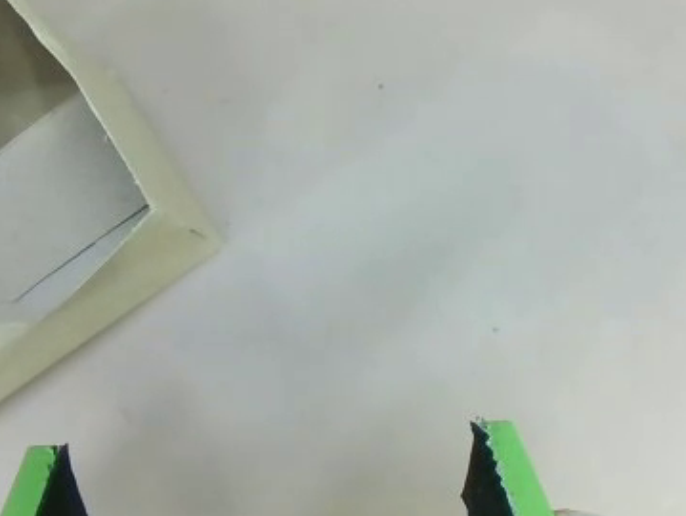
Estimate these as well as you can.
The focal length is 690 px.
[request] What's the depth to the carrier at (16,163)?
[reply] Relative to the camera, the carrier at (16,163) sits at a depth of 24.8cm.
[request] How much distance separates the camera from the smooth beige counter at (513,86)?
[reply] The smooth beige counter at (513,86) sits 24.6cm from the camera.
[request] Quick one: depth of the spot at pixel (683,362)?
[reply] Along the camera's viewing axis, the spot at pixel (683,362) is 23.6cm out.
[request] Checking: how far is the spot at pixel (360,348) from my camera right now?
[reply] Looking through the camera, the spot at pixel (360,348) is about 24.0cm away.
